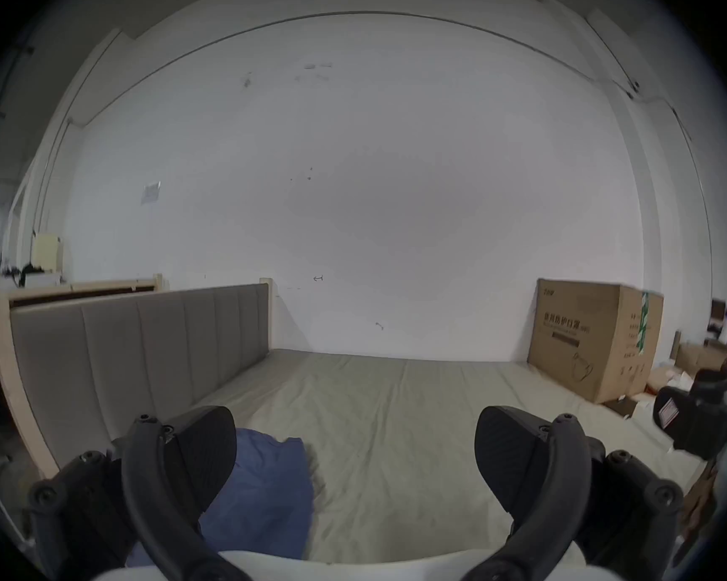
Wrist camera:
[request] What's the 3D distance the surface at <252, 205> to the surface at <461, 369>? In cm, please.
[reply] 142.1
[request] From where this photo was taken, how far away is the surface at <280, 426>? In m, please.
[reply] 0.543
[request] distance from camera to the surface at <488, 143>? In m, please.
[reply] 1.121
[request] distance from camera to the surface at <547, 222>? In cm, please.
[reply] 112.9
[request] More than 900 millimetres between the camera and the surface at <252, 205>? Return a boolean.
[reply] True
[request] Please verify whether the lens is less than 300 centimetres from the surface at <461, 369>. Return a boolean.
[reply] True
